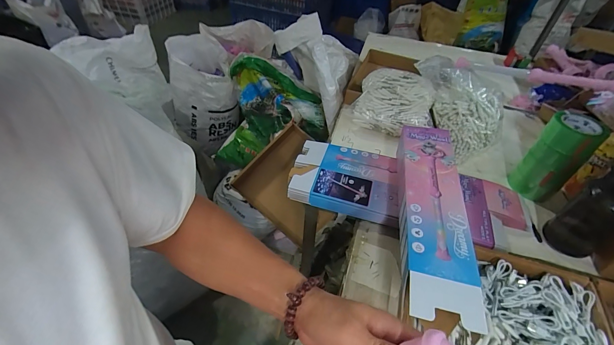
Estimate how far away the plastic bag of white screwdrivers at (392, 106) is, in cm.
96.4
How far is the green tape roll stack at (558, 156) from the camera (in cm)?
74.8
